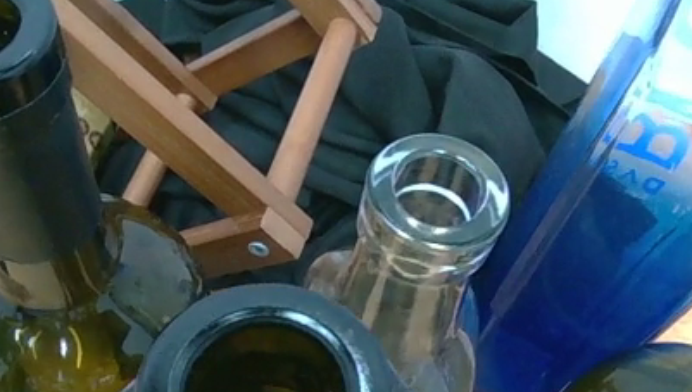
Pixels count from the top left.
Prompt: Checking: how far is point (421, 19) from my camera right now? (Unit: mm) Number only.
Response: 418

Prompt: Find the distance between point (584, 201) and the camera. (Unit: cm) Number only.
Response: 23.1

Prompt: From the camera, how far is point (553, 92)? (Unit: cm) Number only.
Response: 48.7

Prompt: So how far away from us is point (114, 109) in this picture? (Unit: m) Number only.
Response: 0.223

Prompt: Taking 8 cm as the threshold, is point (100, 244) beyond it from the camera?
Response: yep

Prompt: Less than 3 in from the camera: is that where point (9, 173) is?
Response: nope

